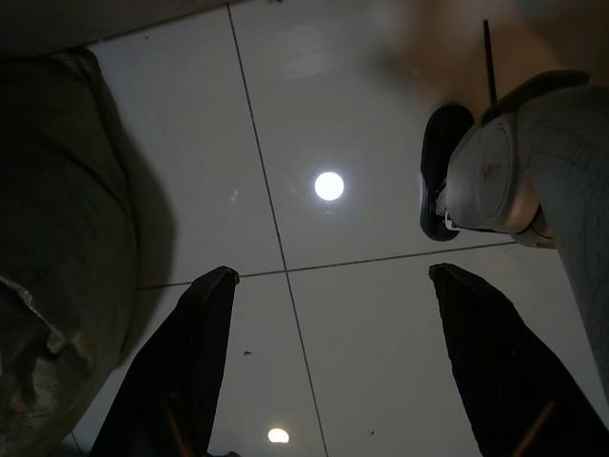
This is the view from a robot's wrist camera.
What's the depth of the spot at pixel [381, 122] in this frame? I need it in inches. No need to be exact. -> I'd say 22 in.
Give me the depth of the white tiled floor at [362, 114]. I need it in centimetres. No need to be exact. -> That's 56 cm.
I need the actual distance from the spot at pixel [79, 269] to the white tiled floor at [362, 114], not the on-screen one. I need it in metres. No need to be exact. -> Best guess: 0.41 m.
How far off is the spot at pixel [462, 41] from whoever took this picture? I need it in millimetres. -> 507 mm.
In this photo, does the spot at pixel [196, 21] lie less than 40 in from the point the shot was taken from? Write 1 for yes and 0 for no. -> 1
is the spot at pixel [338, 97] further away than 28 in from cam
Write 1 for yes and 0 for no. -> 0
